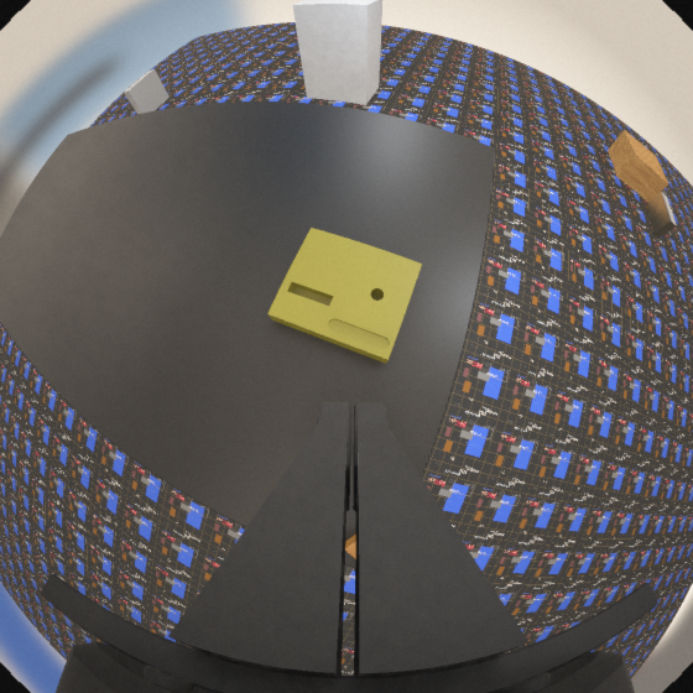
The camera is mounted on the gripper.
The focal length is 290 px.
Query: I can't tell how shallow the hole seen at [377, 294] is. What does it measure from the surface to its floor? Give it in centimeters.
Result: ~1.7 cm
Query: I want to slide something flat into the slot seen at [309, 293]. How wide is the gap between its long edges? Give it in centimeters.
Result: ~1.3 cm
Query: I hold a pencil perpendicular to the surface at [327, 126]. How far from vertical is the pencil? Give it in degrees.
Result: ~0°
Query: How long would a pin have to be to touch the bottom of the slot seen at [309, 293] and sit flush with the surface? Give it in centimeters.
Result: ~1.3 cm
